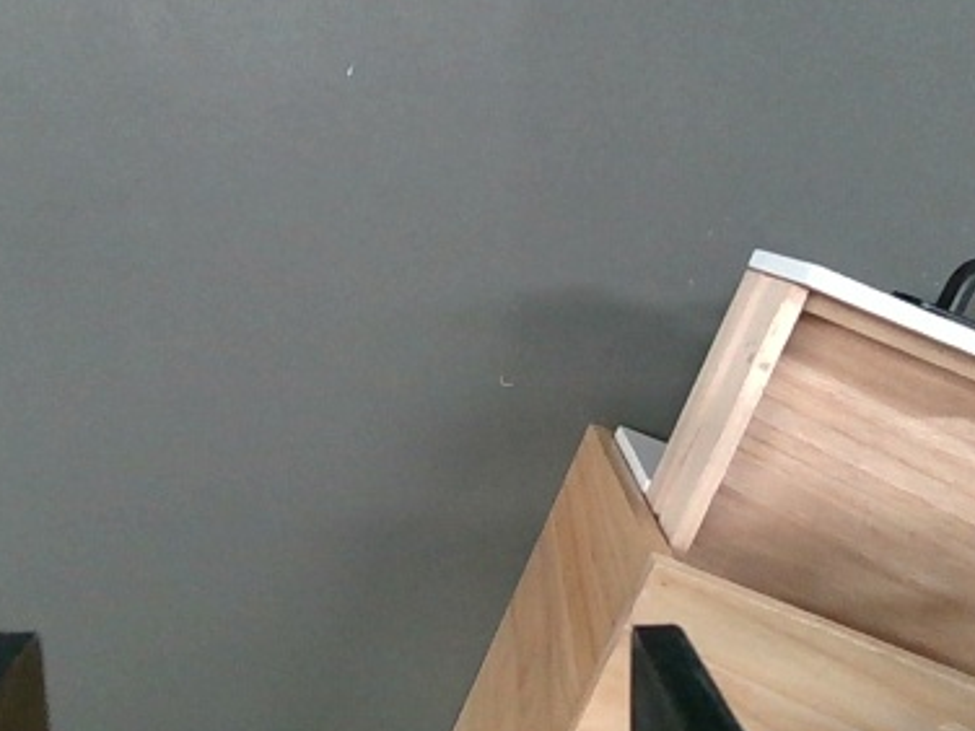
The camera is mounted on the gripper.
The black bar handle on the left side of the tool? No
What forward distance along the gripper's axis separates the fingertips from the black bar handle? Approximately 27.5 centimetres.
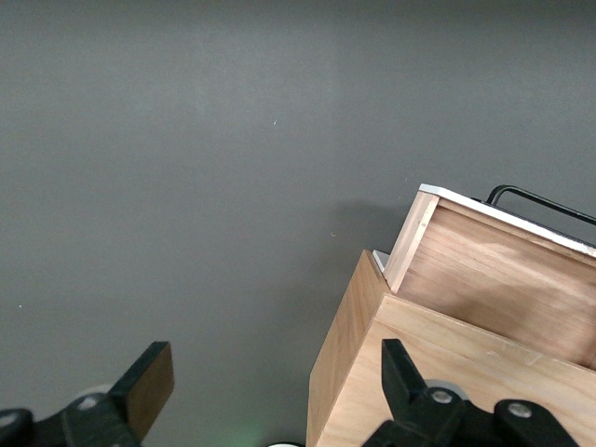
The black bar handle on the left side of the tool? No
What forward distance along the gripper's axis separates the fingertips from the black bar handle? Approximately 27.5 centimetres.
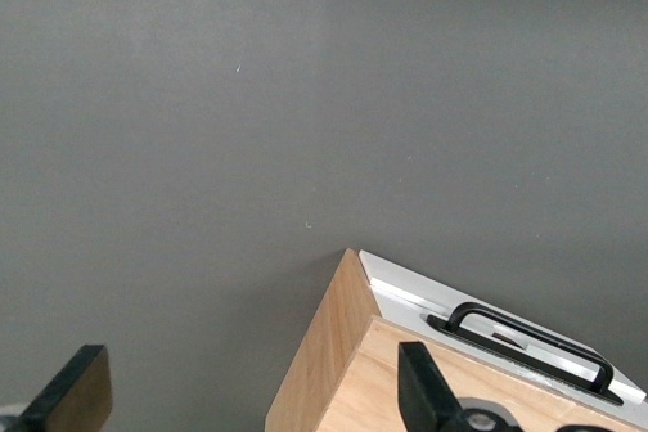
The black bar handle on the left side of the tool? No
What forward distance along the gripper's axis separates the fingertips from the black bar handle? Approximately 30.0 centimetres.
